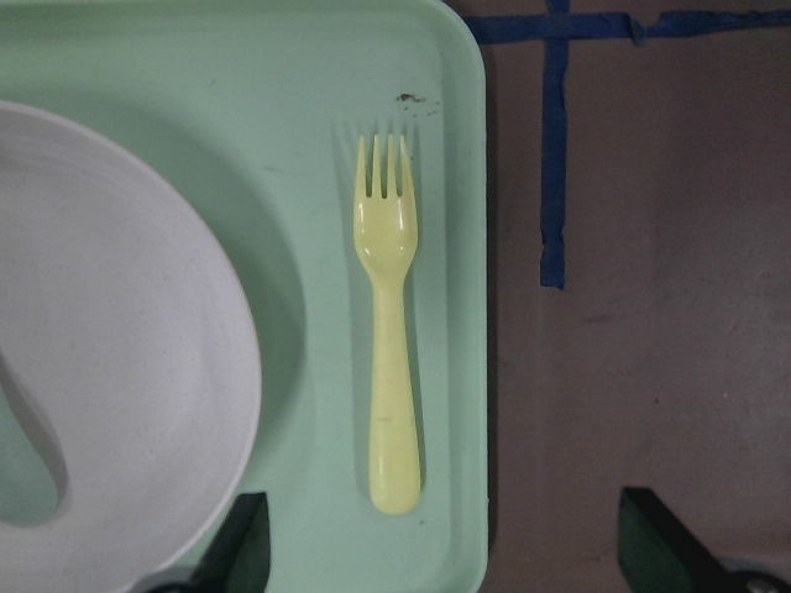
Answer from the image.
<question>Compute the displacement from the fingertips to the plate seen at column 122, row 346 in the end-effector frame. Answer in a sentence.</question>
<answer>Move 12.4 centimeters to the left, 3.1 centimeters up and 7.5 centimeters forward.</answer>
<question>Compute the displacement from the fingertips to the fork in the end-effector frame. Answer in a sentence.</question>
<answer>Move 1.6 centimeters to the left, 2.4 centimeters up and 8.2 centimeters forward.</answer>
